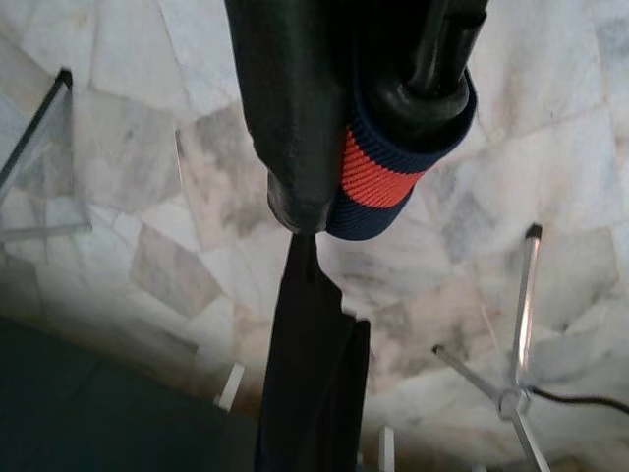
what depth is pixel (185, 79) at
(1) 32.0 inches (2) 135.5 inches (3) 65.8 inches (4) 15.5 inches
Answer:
(1)
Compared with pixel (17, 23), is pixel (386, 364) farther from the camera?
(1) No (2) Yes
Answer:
(2)
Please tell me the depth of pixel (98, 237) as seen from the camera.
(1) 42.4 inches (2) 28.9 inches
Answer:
(1)
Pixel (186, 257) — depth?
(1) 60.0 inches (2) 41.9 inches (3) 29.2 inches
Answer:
(2)
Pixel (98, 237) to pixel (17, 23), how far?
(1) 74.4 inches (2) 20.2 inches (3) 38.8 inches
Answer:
(2)
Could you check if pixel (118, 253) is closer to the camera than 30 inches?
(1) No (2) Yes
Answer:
(1)
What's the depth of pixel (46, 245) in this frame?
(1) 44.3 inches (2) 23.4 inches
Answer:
(1)
